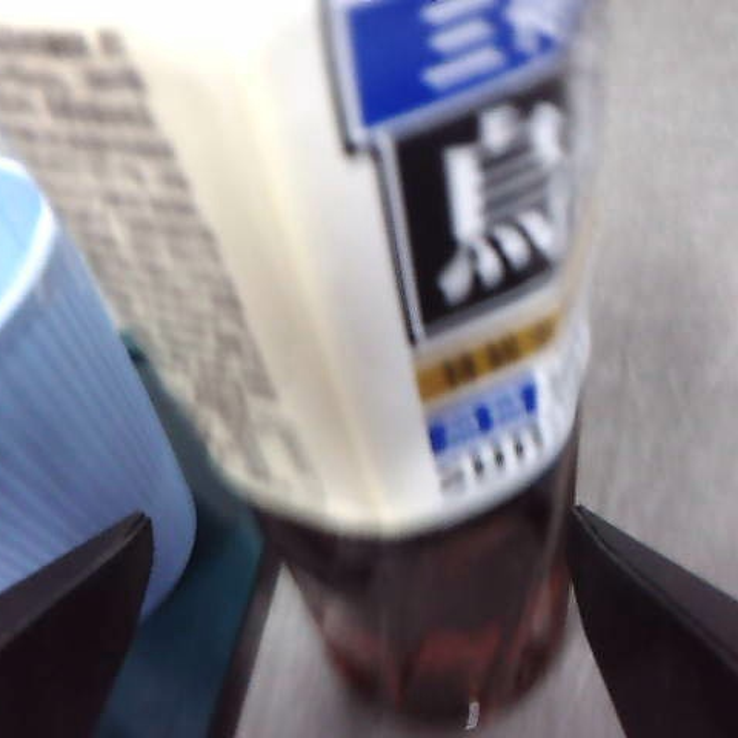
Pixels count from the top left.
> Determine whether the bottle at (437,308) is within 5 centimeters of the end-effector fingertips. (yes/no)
No
